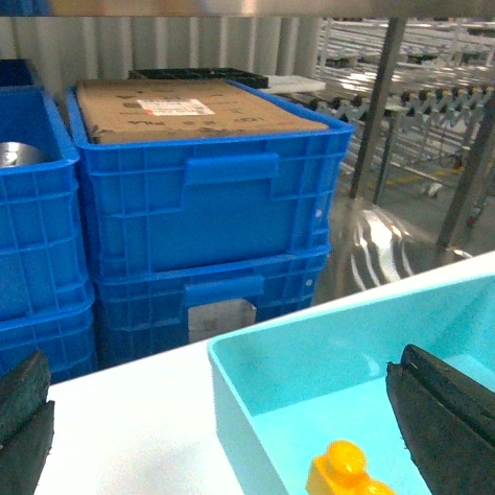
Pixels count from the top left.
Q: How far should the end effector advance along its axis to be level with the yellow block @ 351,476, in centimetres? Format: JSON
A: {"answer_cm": 9.3}
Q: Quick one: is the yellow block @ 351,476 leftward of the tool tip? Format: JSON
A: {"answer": false}
